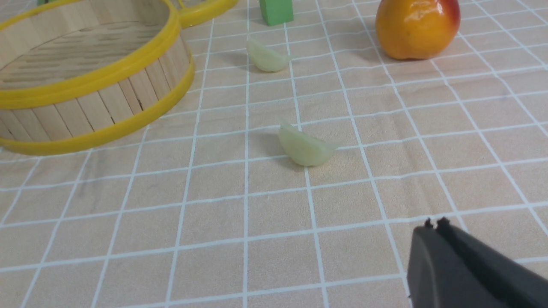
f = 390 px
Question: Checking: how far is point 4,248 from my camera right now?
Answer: About 289 millimetres

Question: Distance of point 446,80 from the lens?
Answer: About 374 millimetres

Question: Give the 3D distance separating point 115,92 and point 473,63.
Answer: About 342 millimetres

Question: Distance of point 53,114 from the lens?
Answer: About 334 millimetres

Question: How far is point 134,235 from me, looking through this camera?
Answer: About 284 millimetres

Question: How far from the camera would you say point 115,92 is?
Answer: About 346 millimetres

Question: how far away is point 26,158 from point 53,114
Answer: About 66 millimetres

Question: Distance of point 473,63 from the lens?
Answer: About 388 millimetres

